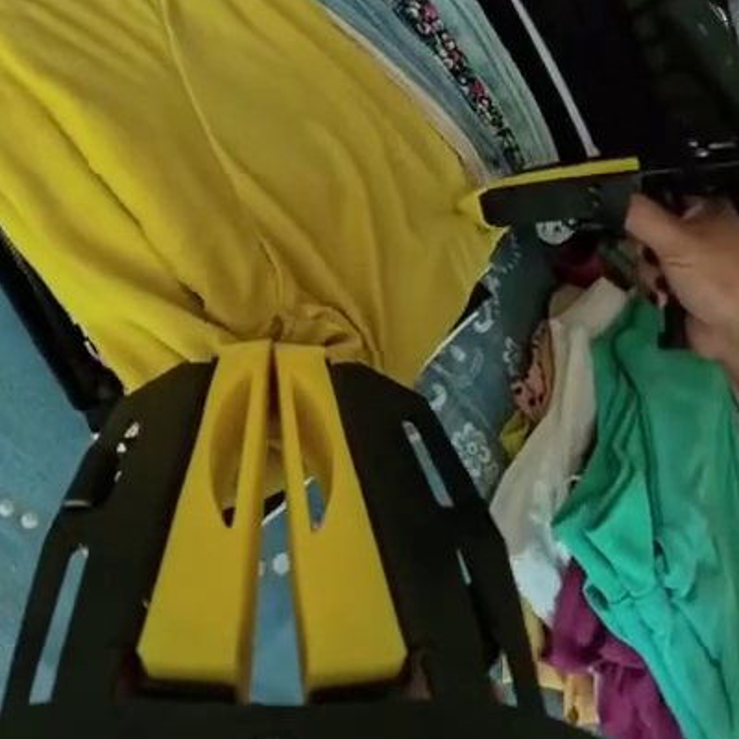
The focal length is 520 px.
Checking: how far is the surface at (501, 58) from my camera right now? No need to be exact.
18 in
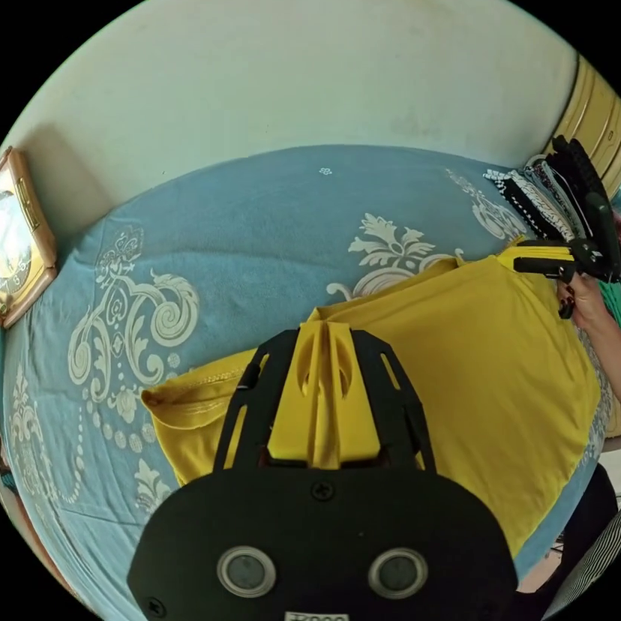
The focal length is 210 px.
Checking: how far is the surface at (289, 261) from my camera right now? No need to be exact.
11 in
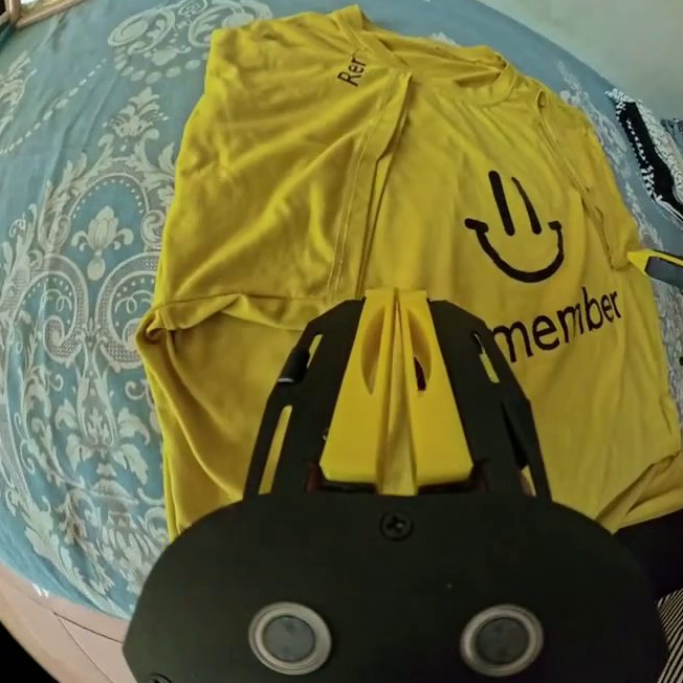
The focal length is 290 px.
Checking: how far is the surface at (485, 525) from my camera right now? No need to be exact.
2 in
